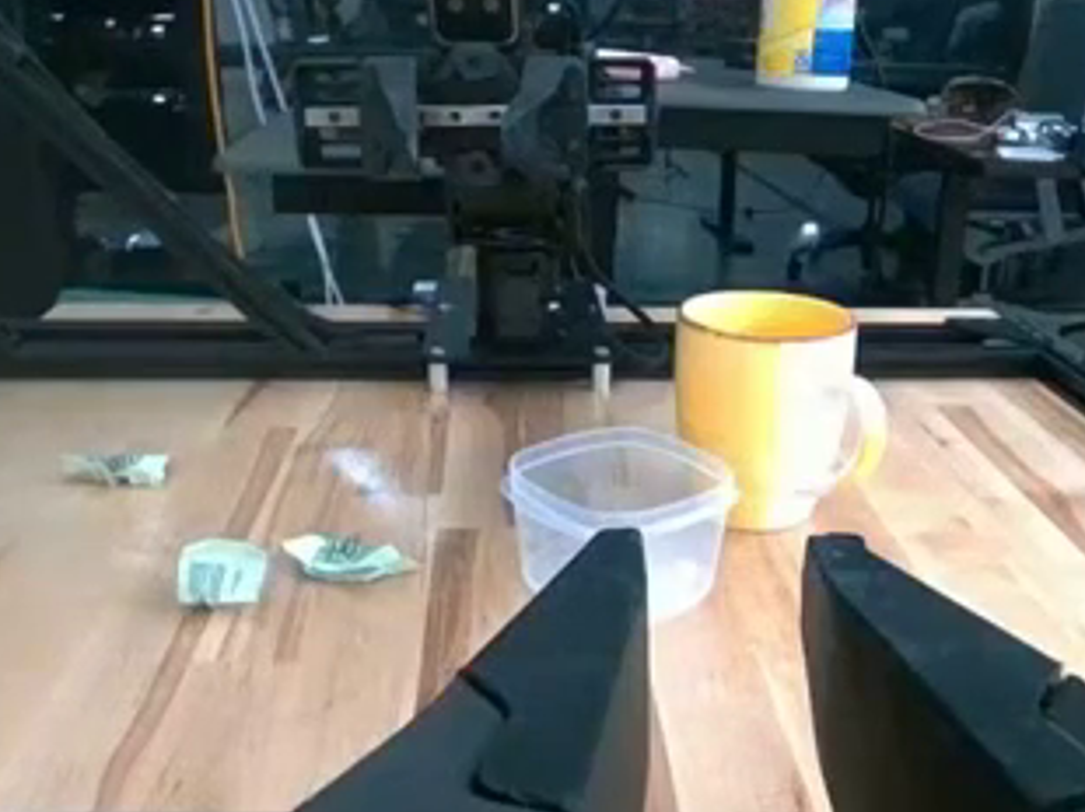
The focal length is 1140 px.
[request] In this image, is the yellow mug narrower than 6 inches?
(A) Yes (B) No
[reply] A
